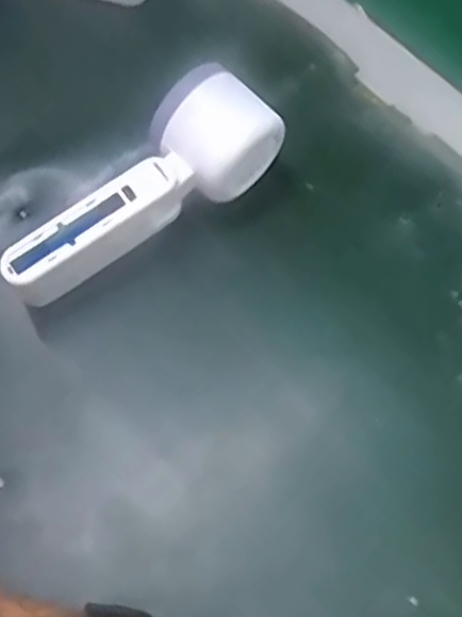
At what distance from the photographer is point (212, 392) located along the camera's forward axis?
1.247 feet

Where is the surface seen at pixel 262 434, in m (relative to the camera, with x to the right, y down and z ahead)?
(0.016, 0.064, 0.369)

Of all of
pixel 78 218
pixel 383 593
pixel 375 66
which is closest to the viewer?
pixel 383 593

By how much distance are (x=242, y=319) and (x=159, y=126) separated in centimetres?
11.2

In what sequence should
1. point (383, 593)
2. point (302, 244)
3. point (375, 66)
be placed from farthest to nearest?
point (375, 66), point (302, 244), point (383, 593)

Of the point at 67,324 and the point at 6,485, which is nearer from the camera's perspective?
the point at 6,485

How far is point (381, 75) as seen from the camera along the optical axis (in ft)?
1.494

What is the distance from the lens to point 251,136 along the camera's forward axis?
0.383 metres

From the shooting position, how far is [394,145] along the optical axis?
1.426 feet

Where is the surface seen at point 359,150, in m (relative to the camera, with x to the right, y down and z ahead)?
(0.075, -0.092, 0.434)

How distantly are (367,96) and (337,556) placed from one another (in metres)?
0.270

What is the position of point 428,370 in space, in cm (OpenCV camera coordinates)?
(10.2, 3.2, 38.0)

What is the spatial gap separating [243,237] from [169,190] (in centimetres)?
5.1

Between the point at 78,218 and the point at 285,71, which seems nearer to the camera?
the point at 78,218

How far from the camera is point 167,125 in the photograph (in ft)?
1.279

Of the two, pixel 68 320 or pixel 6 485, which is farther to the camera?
pixel 68 320

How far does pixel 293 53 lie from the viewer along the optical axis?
0.467 metres

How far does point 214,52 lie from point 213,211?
0.124 m

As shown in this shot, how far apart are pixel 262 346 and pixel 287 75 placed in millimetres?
186

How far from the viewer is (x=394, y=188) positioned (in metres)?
0.422

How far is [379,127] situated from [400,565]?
249 millimetres

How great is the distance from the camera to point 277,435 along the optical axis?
1.207ft

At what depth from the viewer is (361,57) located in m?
0.461
